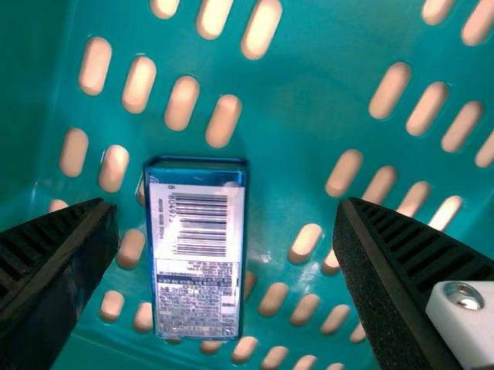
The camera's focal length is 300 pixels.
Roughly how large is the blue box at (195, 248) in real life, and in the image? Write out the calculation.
Physical span ≈ 8.0 cm
Edges: (195, 156), (195, 338)
Span in pixels = 338 − 156 = 182 px
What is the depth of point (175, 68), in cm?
11.6
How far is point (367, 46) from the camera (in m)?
0.12
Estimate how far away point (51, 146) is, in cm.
12.6
